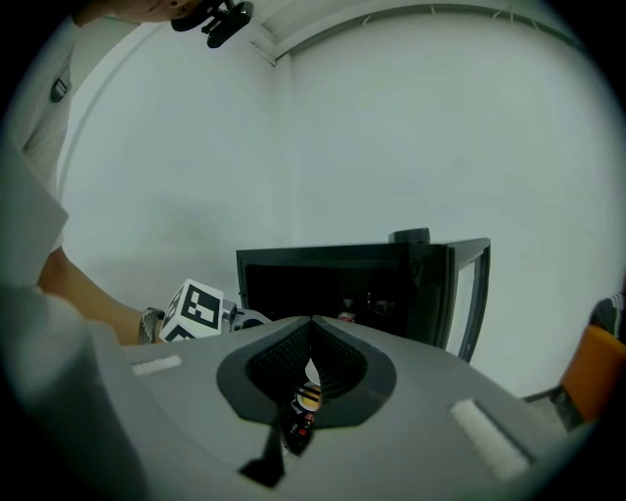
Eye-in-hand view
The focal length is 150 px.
Operator: Looking at this photo, would you say the spot at pixel (436, 153) is nearer to the camera than the spot at pixel (300, 258)? Reply YES or NO.
Robot: NO
Operator: Looking at this photo, would you say the spot at pixel (351, 235) is nearer to the camera than the spot at pixel (288, 115)? Reply YES or NO.
Robot: YES
Operator: Estimate how far the spot at pixel (292, 226) lies from the spot at pixel (436, 153) in the physical scene.
Robot: Somewhere around 742 mm.
Operator: What's the distance to the spot at pixel (336, 113) from the camera position?
Robot: Maybe 617 mm.
Operator: What is the depth value of the spot at pixel (292, 226)?
Robot: That's 786 mm.
Operator: Where along the depth axis is the spot at pixel (231, 120), counting from the camera?
Robot: The depth is 557 mm.
Operator: How far would I have to move to get from the spot at pixel (300, 258) to the spot at pixel (231, 120) in a straight line?
Robot: Around 832 mm, point to point.
